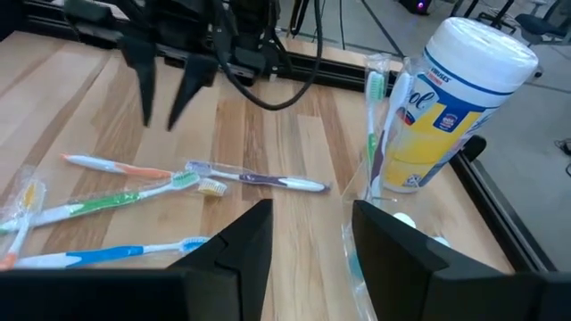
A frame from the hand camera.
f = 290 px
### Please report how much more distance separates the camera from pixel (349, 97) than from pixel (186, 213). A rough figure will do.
approximately 0.25 m

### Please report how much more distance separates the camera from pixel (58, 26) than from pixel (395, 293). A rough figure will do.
approximately 0.39 m

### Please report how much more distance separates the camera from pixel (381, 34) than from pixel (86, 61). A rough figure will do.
approximately 2.91 m

